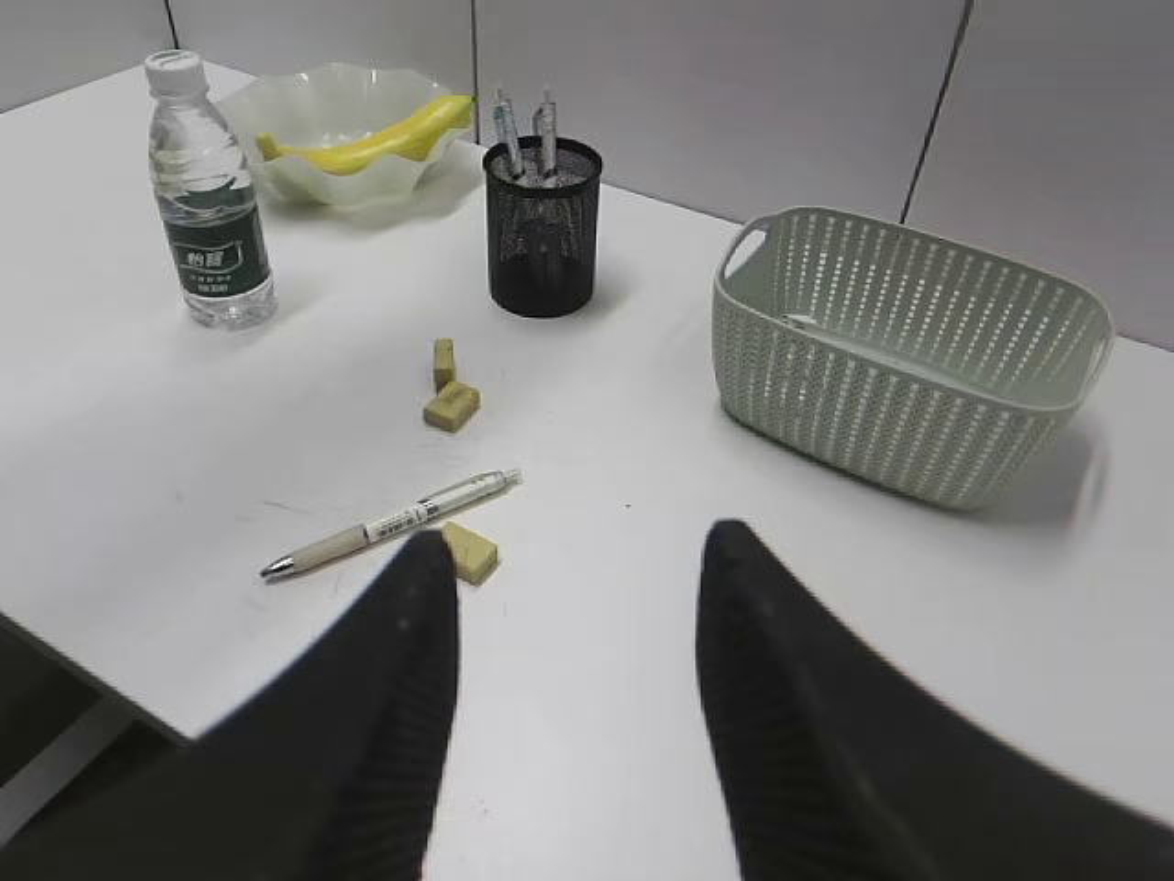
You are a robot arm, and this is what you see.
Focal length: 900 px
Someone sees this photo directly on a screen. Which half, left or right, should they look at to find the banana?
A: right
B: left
B
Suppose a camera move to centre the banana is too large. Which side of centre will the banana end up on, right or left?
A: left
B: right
B
